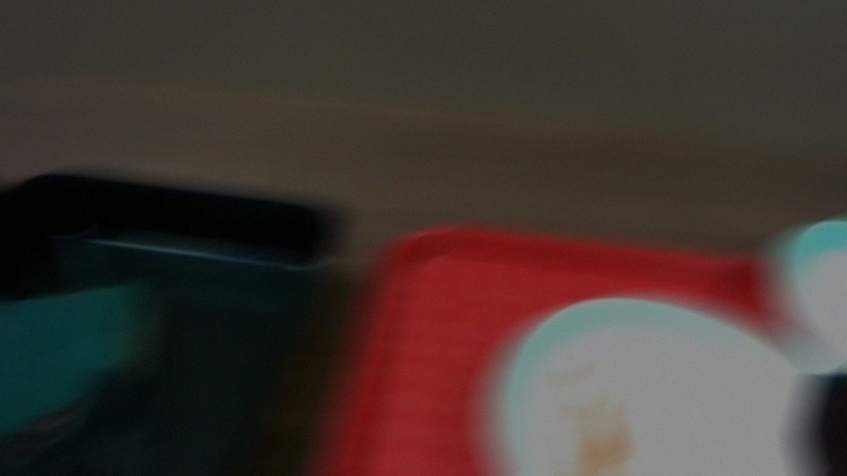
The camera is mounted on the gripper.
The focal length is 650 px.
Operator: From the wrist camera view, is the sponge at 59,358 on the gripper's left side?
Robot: yes
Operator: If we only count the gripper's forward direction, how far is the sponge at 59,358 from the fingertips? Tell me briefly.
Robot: That'd be 13.8 centimetres.
